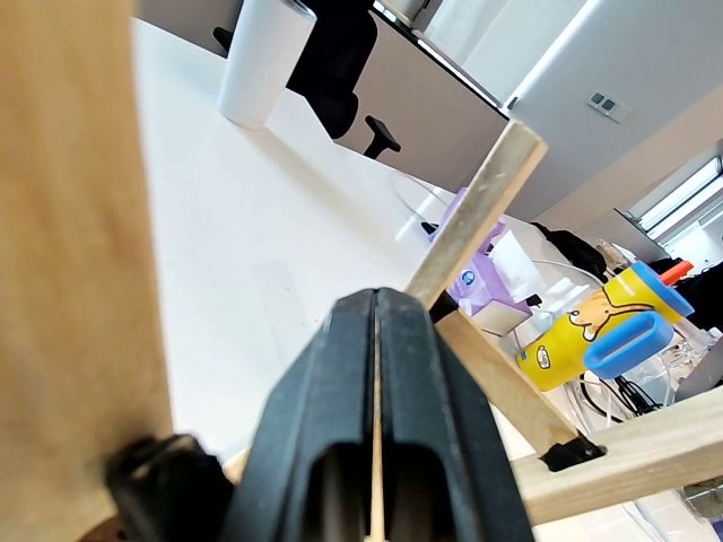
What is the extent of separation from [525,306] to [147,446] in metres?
0.513

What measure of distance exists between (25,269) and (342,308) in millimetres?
55

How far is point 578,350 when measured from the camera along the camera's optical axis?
0.432 m

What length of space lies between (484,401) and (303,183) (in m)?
0.424

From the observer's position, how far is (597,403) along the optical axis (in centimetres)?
50.2

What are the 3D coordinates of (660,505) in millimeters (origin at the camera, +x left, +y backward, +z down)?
(-359, -415, 270)

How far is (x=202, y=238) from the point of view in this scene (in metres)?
0.286

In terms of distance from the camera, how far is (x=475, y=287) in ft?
1.594

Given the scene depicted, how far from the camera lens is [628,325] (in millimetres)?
378

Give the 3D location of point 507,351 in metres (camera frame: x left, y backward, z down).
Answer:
(-0.189, -0.465, 0.088)

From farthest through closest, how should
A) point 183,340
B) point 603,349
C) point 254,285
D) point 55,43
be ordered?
point 603,349
point 254,285
point 183,340
point 55,43

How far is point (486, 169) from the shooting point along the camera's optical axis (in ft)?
0.413

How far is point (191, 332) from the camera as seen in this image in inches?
8.99

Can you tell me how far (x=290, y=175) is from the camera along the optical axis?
0.438m

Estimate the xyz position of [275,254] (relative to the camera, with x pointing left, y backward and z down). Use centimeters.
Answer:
(8.8, -32.4, -3.0)

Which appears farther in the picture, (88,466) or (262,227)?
(262,227)

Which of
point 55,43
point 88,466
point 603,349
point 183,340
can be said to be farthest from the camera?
point 603,349

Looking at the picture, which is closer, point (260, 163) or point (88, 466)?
point (88, 466)

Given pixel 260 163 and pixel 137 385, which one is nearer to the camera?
pixel 137 385

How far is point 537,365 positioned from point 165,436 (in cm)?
47.9

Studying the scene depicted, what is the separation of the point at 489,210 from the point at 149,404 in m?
0.119

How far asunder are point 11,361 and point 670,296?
1.643 ft

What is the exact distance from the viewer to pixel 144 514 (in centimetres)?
6.3
